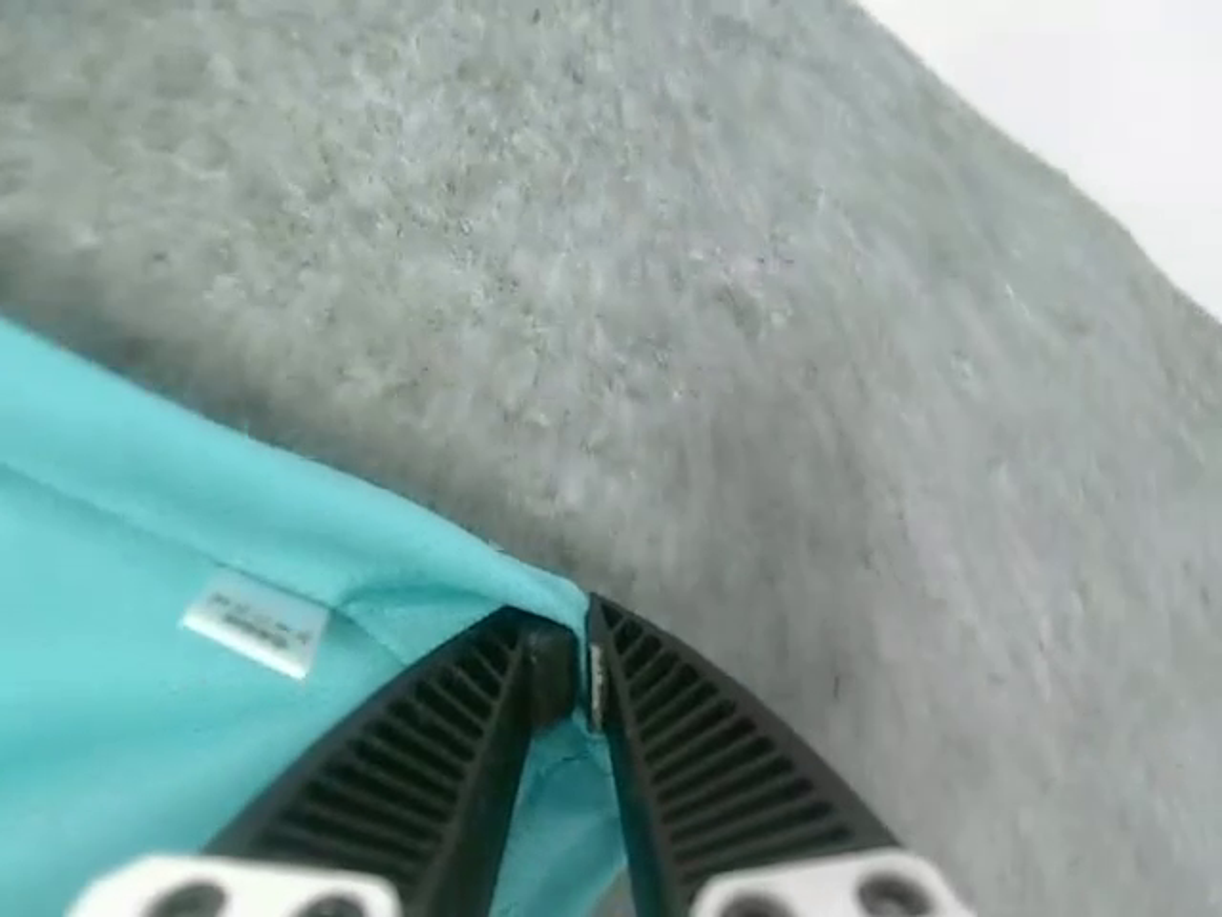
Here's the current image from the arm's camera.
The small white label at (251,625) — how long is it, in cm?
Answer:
1.7 centimetres
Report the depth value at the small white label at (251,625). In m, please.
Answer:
0.120 metres
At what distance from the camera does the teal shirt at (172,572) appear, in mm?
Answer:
118 millimetres
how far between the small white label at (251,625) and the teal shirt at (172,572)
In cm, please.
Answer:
1.3 centimetres
